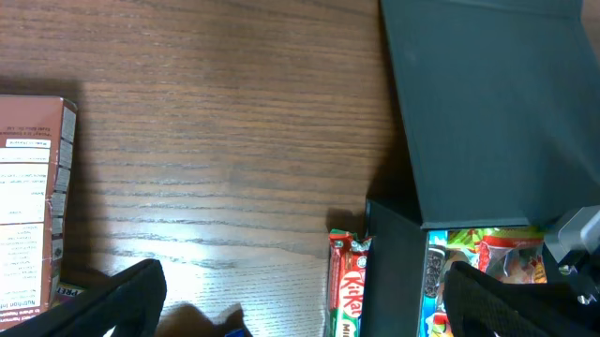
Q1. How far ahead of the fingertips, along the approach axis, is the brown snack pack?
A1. about 10.0 centimetres

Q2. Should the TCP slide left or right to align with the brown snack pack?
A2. left

